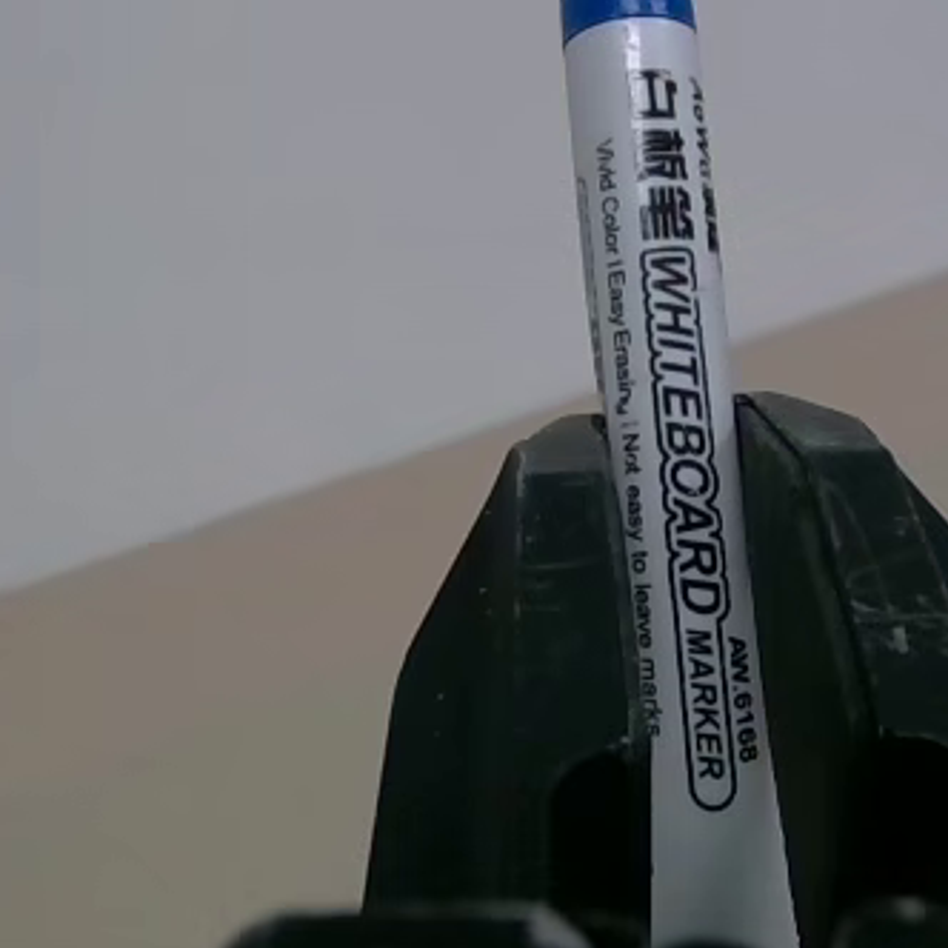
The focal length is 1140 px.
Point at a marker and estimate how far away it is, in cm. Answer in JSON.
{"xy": [652, 346], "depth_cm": 9.5}
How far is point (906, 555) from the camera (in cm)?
7.1
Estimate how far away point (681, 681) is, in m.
0.09
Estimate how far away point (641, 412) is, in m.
0.09
